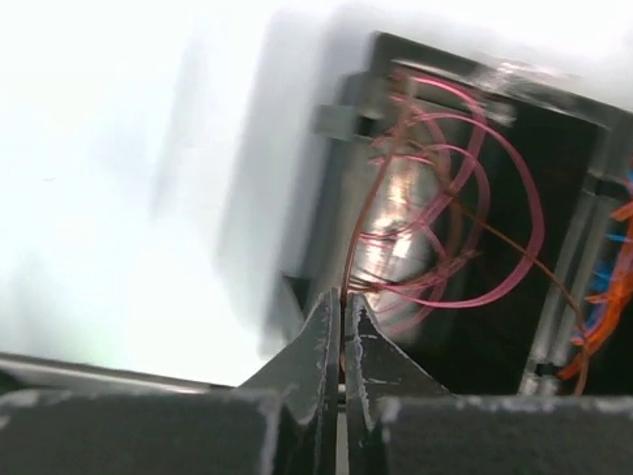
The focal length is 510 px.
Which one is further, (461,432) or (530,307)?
(530,307)

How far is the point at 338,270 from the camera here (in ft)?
0.67

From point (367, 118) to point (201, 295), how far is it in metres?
0.14

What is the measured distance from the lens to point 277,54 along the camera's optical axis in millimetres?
255

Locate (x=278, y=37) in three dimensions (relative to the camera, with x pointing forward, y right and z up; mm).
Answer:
(253, -18, 99)

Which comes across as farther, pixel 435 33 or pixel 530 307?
pixel 435 33

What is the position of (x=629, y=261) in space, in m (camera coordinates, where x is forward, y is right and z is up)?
(0.301, 0.194, -0.015)

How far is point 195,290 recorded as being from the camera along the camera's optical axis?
0.28m

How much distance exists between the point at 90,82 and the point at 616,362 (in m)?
0.35

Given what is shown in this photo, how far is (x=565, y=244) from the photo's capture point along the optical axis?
8.86 inches

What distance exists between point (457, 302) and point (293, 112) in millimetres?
143

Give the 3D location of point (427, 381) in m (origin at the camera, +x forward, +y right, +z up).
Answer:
(0.082, 0.018, -0.024)

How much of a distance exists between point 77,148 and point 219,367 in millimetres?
136

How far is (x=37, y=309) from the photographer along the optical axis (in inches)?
10.37

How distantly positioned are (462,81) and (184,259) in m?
0.16

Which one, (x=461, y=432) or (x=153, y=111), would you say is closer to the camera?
(x=461, y=432)

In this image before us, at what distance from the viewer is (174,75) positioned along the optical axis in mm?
248

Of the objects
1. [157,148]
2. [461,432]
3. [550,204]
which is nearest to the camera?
[461,432]

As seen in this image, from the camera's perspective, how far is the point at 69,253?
0.852ft

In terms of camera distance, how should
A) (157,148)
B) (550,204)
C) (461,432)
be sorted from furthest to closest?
(157,148) → (550,204) → (461,432)

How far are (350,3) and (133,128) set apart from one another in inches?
4.86

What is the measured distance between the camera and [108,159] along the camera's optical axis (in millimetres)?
252

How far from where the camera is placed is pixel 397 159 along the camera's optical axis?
272 mm
